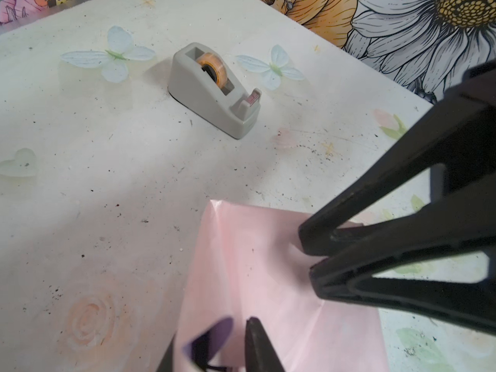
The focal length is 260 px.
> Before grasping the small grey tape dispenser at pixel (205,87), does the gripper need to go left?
yes
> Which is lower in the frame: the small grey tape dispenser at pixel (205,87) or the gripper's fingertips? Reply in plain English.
In the frame, the gripper's fingertips appear lower than the small grey tape dispenser at pixel (205,87).
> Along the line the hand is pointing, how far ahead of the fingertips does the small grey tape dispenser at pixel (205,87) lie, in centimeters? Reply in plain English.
Along the gripper's pointing direction, the small grey tape dispenser at pixel (205,87) lies ahead of the fingertips by 26.0 cm.
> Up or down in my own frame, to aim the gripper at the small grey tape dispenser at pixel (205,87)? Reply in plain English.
To aim directly at the small grey tape dispenser at pixel (205,87), the end effector must shift, in its own frame, up.
